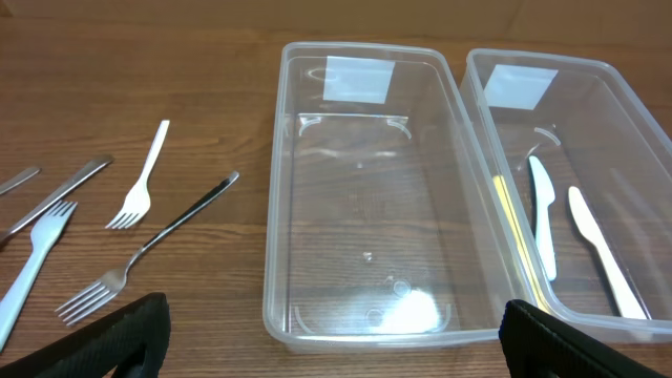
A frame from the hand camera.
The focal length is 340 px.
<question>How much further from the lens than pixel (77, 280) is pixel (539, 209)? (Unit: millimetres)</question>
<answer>83 millimeters.</answer>
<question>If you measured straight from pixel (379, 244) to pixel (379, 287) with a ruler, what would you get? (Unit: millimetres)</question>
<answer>Just about 46 millimeters.</answer>
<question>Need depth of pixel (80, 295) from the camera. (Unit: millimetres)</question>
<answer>Around 298 millimeters.</answer>
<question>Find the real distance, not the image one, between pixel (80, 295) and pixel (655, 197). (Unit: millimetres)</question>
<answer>Estimated: 561 millimeters.</answer>
